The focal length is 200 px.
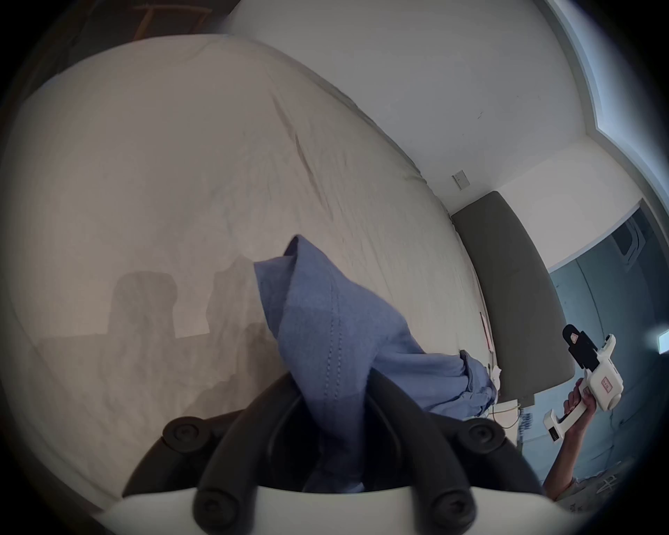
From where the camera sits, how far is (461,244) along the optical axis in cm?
124.5

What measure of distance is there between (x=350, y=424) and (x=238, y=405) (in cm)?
9.4

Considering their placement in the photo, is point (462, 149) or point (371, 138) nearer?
point (371, 138)

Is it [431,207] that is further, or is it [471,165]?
[471,165]

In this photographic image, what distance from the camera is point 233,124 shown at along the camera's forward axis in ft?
0.682

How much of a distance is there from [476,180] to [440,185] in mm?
326

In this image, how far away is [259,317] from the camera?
0.151 m

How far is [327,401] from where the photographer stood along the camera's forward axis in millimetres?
68

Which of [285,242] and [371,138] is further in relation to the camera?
[371,138]

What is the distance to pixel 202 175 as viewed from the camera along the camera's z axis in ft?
0.511

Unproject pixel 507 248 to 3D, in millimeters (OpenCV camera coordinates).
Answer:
(1179, -138, 1014)

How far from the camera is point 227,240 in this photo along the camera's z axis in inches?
6.15

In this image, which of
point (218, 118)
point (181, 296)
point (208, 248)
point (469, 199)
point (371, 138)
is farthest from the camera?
point (469, 199)

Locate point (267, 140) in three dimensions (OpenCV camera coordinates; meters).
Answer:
(-0.100, -0.190, 0.243)

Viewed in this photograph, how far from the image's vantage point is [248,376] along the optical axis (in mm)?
125

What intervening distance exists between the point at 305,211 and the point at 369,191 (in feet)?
0.733

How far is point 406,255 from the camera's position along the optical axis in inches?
15.82

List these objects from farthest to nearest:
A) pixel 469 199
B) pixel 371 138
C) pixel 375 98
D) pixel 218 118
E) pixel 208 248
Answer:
pixel 469 199 > pixel 375 98 > pixel 371 138 > pixel 218 118 > pixel 208 248

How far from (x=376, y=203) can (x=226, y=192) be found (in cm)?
31.1

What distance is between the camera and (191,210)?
5.47 inches

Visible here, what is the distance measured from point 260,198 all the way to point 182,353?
0.167m

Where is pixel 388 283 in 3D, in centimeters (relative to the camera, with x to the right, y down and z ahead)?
(8.5, 2.5, 30.7)

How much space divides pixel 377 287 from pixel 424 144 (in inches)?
51.71
